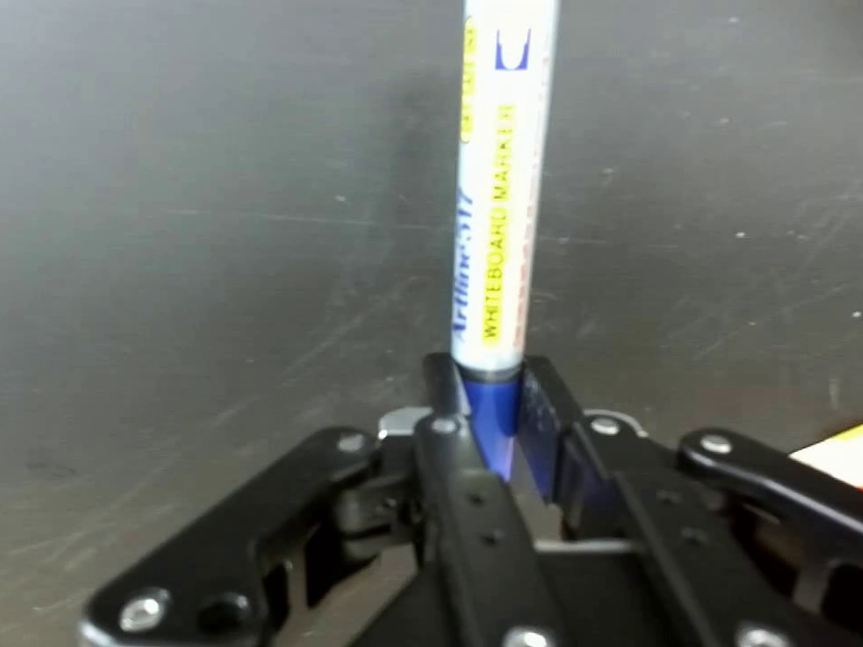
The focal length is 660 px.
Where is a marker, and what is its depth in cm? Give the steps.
Location: (494, 137)
Edges: (455, 233), (534, 239)
Apparent size = sqrt((534 - 455)^2 + (239 - 233)^2) = 79 px
Real size: about 1.8 cm
Distance = focal length * real size / apparent size = 660 * 1.8 / 79 = 15.0 cm
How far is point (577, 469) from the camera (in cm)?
12.7
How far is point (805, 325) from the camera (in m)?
0.24
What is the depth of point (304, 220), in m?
0.23
